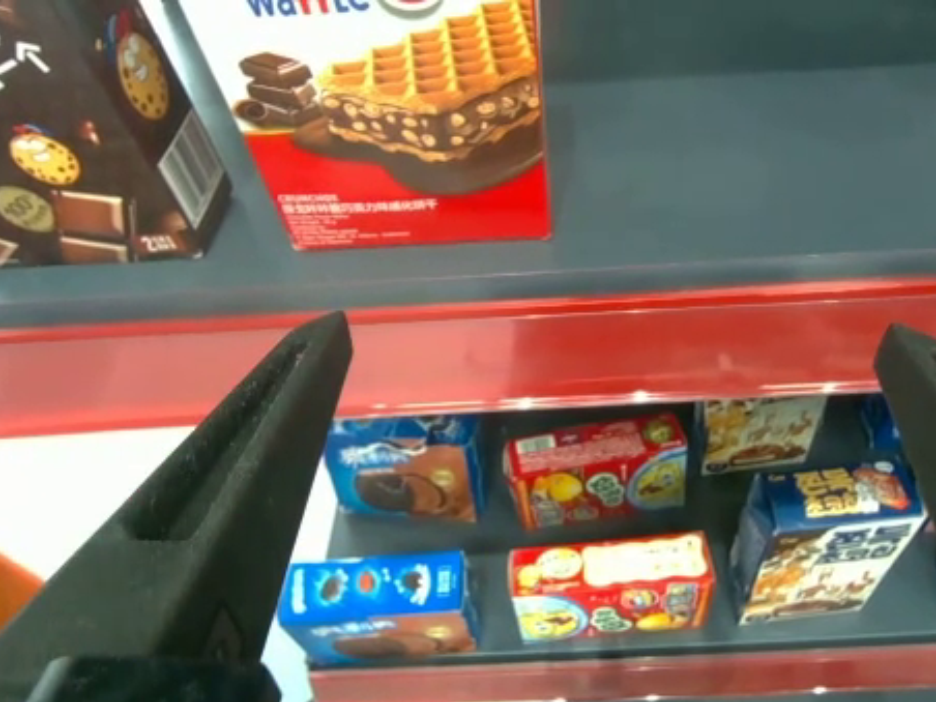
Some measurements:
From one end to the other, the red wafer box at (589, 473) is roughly 14.1 centimetres.
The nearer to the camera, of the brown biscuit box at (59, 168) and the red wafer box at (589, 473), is the brown biscuit box.
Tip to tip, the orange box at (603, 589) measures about 14.4 centimetres.
